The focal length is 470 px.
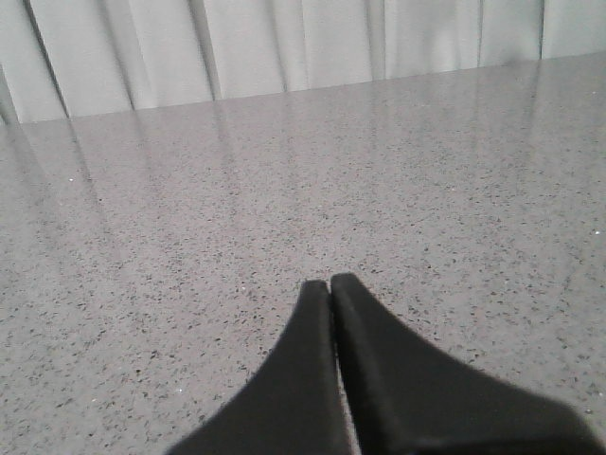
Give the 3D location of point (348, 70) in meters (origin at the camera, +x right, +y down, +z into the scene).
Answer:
(0.085, -0.209, 0.713)

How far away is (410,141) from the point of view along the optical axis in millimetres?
488

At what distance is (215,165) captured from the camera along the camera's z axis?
488mm

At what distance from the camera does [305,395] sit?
64mm

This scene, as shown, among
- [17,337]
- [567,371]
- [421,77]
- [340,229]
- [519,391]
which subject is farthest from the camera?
[421,77]

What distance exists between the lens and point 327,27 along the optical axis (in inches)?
27.11

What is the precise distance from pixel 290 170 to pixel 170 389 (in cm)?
26.4

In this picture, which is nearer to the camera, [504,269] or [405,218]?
[504,269]

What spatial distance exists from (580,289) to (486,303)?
0.053 meters

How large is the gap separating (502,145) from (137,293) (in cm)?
35.6

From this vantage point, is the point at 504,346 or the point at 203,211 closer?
the point at 504,346

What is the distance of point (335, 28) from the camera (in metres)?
0.690

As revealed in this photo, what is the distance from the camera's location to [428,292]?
26.9 centimetres

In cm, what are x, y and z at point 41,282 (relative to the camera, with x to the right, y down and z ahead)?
(-17.1, 5.1, 31.9)

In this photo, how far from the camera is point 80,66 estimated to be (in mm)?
699

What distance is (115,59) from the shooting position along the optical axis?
2.286ft

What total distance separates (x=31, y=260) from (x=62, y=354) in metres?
0.125

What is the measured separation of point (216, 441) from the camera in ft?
0.173

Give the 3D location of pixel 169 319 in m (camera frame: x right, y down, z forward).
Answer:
(-0.072, 0.065, 0.270)

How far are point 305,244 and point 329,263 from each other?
3.1 cm

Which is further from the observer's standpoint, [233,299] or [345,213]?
[345,213]

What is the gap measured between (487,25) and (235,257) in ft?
1.893

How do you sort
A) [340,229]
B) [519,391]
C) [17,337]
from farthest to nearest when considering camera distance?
[340,229] > [17,337] > [519,391]
